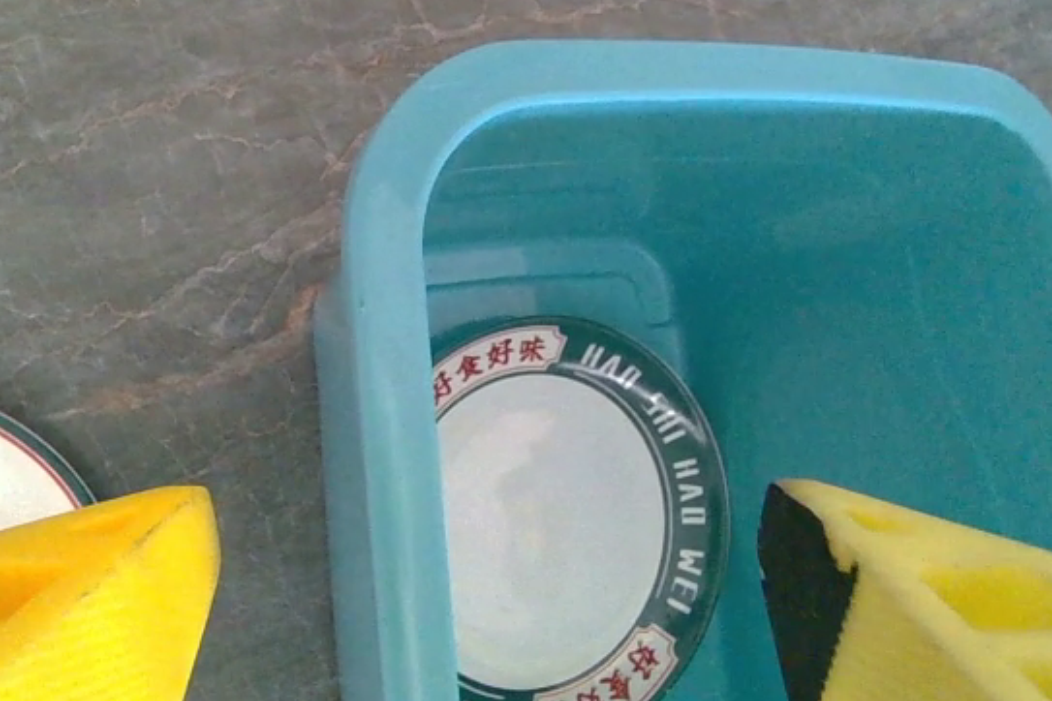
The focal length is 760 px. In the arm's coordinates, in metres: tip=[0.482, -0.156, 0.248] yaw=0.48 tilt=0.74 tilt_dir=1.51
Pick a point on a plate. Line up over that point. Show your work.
Plate: pixel (582, 461)
Spot straight below the gripper: (376, 477)
Error right in the picture ≈ 0.145 m
Error up in the picture ≈ -0.023 m (measured parallel to the ground, though from here the point appears above the landing spot)
Picture right, in the arm's axes = (cos(yaw), sin(yaw)) = (cos(0.48), sin(0.48)) = (0.887, 0.462)
Picture up, in the arm's axes = (-sin(yaw), cos(yaw)) = (-0.462, 0.887)
Move = error right × picture right + error up × picture up = 0.145 × (0.887, 0.462) + (-0.023) × (-0.462, 0.887) = (0.139, 0.047) m
Goal = tip + move = (0.482, -0.156) + (0.139, 0.047) = (0.621, -0.109) m
Length of the move = √(0.139² + 0.047²) = 0.147 m
Lined up to begin with (within 0.02 m)? 0.147 ≥ 0.02, so no
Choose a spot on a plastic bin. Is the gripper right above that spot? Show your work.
Plastic bin: pixel (849, 239)
Spot straight below the gripper: (376, 477)
Error right in the picture ≈ 0.200 m
Error up in the picture ≈ 0.063 m
Picture right, in the arm's axes = (cos(yaw), sin(yaw)) = (cos(0.48), sin(0.48)) = (0.887, 0.462)
Picture up, in the arm's axes = (-sin(yaw), cos(yaw)) = (-0.462, 0.887)
Move = error right × picture right + error up × picture up = 0.200 × (0.887, 0.462) + 0.063 × (-0.462, 0.887) = (0.148, 0.148) m
Goal = tip + move = (0.482, -0.156) + (0.148, 0.148) = (0.630, -0.008) m
Length of the move = √(0.148² + 0.148²) = 0.209 m
Lined up (within 0.02 m)? 0.209 ≥ 0.02, so no
